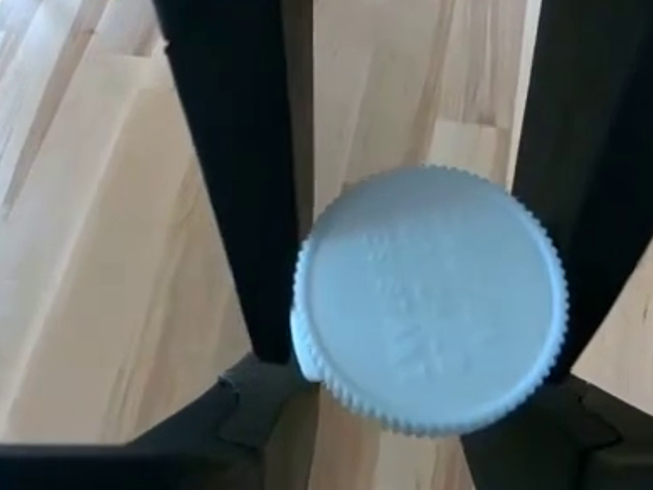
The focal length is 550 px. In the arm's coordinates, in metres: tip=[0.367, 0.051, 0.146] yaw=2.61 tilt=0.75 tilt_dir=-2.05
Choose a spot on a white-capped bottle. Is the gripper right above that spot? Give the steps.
White-capped bottle: at (430, 300)
Going straight down, the gripper lands at: (394, 340)
Gap right in the picture ≈ 0.002 m
Gap up in the picture ≈ -0.007 m (as if seen from straight overhead; perspective puts the point's pixel above the landing spot)
Picture right, in the arm's axes = (cos(yaw), sin(yaw)) = (cos(2.61), sin(2.61)) = (-0.862, 0.507)
Picture up, in the arm's axes = (-sin(yaw), cos(yaw)) = (-0.507, -0.862)
Move = gap right * picture right + gap up * picture up = 0.002 * (-0.862, 0.507) + (-0.007) * (-0.507, -0.862) = (0.002, 0.007) m
New position = tip + move = (0.367, 0.051) + (0.002, 0.007) = (0.369, 0.058) m
Distance to move = sqrt(0.002^2 + 0.007^2) = 0.007 m
Lined up (within 0.02 m)? 0.007 < 0.02, so yes
